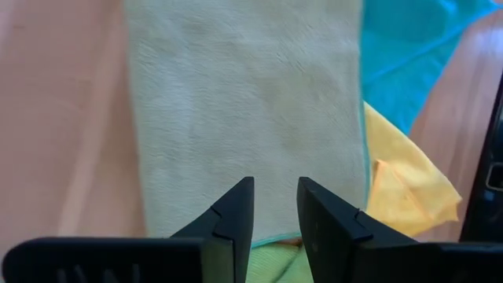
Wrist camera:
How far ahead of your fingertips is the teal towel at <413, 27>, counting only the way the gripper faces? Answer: 224mm.
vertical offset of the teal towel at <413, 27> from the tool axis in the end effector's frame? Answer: Up 82mm.
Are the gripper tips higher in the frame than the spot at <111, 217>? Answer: Yes.
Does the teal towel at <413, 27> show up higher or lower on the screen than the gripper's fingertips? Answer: Higher.
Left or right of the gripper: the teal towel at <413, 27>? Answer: Right.
